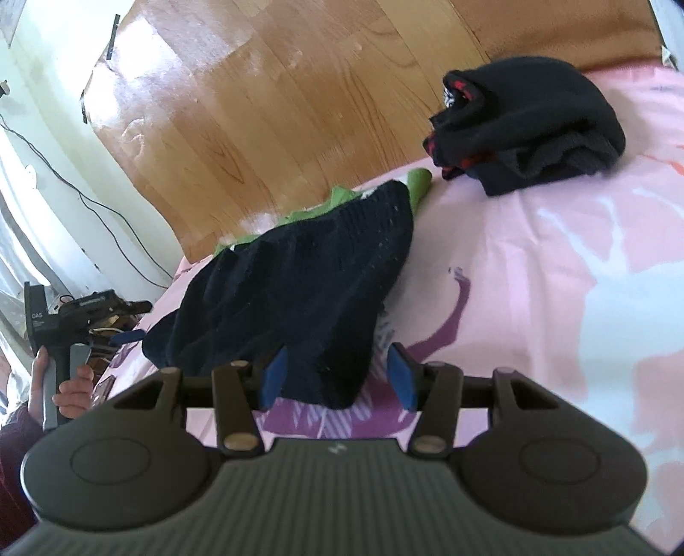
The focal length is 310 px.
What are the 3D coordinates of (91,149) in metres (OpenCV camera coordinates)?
(-0.644, -0.327, 0.614)

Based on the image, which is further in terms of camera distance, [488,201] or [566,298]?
[488,201]

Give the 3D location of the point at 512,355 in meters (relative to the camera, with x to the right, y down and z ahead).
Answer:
(0.101, 0.047, 0.152)

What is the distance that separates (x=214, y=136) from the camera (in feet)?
1.720

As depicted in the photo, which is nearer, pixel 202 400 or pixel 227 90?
pixel 202 400

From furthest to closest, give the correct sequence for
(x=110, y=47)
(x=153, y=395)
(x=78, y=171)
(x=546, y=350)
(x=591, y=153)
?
(x=78, y=171)
(x=110, y=47)
(x=591, y=153)
(x=546, y=350)
(x=153, y=395)

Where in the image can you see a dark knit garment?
[299,300]

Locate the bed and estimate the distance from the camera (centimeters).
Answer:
(556,265), 17.5 centimeters

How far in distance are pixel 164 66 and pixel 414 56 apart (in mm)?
444

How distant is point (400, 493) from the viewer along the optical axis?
0.041m

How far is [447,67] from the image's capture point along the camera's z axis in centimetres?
34.4

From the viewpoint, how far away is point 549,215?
208 millimetres

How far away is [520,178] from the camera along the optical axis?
0.238 m

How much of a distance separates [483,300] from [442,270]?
0.166 feet

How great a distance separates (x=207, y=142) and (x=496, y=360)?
1.925ft

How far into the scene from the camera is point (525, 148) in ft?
0.724

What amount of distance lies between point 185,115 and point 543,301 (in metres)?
0.621

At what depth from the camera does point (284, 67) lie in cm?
40.8

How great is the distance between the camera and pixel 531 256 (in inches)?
7.65
